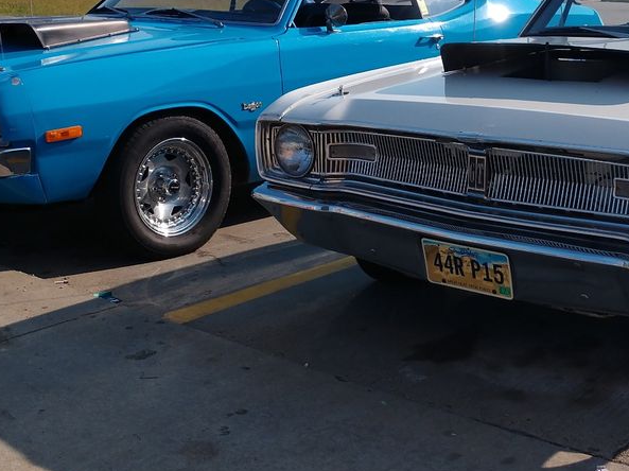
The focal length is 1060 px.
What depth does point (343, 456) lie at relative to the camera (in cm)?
351

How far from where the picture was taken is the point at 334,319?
188 inches

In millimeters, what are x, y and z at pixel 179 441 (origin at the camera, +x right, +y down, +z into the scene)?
(-446, 690, 3655)

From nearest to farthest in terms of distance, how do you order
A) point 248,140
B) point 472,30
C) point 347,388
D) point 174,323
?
point 347,388, point 174,323, point 248,140, point 472,30

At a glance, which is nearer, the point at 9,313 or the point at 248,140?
the point at 9,313

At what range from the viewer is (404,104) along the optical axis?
3.99 metres

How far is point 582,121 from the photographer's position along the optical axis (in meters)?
3.47

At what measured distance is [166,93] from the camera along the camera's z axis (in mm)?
5468

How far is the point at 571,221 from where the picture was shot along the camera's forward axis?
3478 millimetres

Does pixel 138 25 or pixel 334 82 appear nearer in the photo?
pixel 334 82

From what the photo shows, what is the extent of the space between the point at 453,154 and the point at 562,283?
644 mm

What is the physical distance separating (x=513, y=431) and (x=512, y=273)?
0.56 meters

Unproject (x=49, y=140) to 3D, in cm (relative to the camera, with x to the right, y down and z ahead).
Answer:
(-123, -44, 508)

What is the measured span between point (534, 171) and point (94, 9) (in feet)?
13.7

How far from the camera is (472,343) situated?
175 inches

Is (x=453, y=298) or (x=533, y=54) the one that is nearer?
(x=533, y=54)

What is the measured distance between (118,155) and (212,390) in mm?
1764

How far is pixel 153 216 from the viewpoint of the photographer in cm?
565

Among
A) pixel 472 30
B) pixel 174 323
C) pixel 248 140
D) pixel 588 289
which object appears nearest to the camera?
pixel 588 289

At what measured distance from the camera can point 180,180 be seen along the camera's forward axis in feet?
18.8

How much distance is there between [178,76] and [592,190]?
2.71m

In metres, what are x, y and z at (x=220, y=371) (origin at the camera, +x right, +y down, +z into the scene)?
(-0.36, 0.53, 4.23)

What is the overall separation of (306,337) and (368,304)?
20.0 inches
